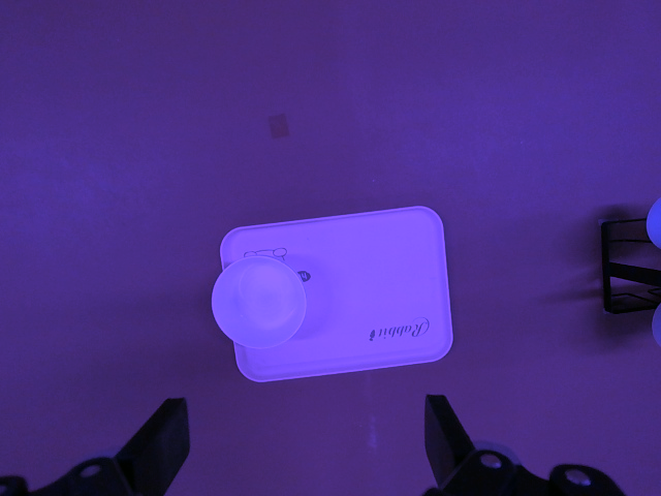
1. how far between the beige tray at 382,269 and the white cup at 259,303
0.174 meters
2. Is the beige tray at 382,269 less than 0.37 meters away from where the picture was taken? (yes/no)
no
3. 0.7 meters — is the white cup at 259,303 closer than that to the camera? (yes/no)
yes
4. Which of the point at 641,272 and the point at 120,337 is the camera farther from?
the point at 120,337
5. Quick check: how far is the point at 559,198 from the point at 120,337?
0.642 meters
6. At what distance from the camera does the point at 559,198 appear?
0.551 meters
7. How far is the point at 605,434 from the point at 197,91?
0.759 meters
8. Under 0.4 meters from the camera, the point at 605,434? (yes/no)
no
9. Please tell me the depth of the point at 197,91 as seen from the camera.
0.528 meters
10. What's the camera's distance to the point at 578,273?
0.562 meters
